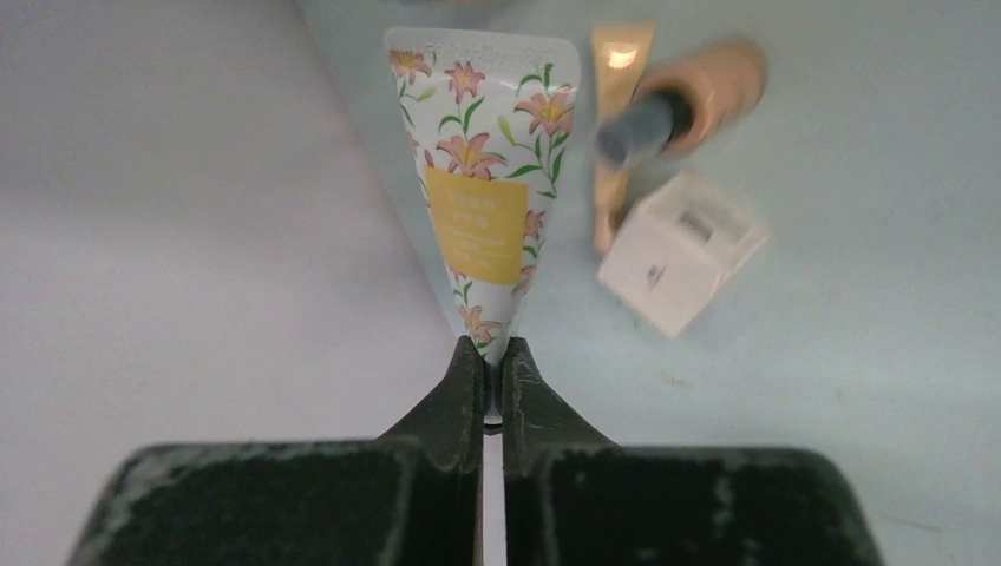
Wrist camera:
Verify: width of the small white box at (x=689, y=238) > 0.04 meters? Yes
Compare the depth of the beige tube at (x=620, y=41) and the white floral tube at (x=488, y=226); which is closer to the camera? white floral tube
